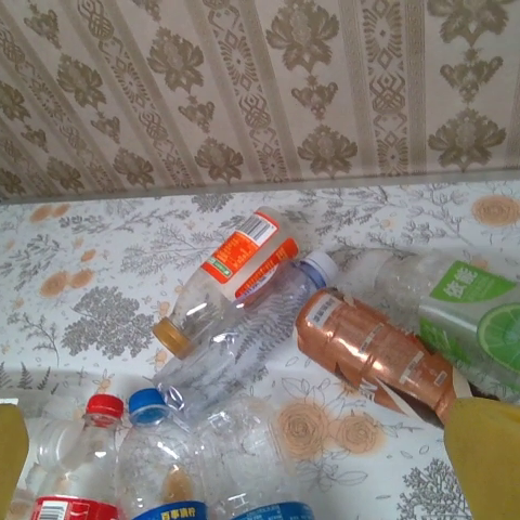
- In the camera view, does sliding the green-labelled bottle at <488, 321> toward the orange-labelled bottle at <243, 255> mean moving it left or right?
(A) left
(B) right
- A
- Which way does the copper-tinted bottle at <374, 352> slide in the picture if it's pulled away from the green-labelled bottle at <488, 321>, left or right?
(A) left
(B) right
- A
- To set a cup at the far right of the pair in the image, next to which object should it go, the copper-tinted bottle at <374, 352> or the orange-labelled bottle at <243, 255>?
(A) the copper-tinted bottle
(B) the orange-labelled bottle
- A
